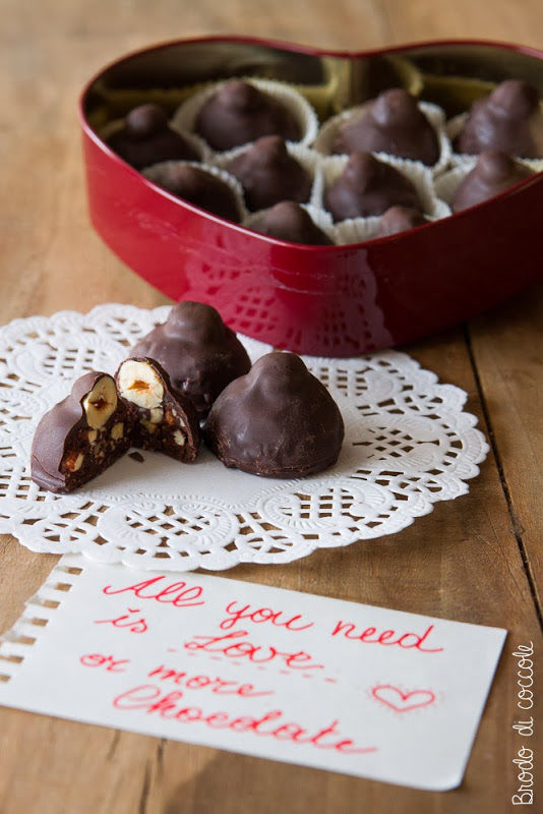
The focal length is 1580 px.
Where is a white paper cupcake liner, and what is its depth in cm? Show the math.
Position in the image: (262, 84)
Opposite edges: (179, 106), (312, 108)
Size in pixels = sqrt((312 - 179)^2 + (108 - 106)^2) = 133 px
Real size ≈ 4.3 cm
Depth = focal length * real size / size in pixels = 1580 * 4.3 / 133 = 51.1 cm
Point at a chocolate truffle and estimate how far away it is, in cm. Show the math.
Position in the image: (276, 420)
Opposite edges: (207, 419), (343, 423)
Size in pixels = sqrt((343 - 207)^2 + (423 - 419)^2) = 136 px
Real size ≈ 3.1 cm
Depth = focal length * real size / size in pixels = 1580 * 3.1 / 136 = 36.0 cm
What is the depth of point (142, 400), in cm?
37.2
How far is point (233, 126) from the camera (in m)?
0.493
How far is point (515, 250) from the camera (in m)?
0.430
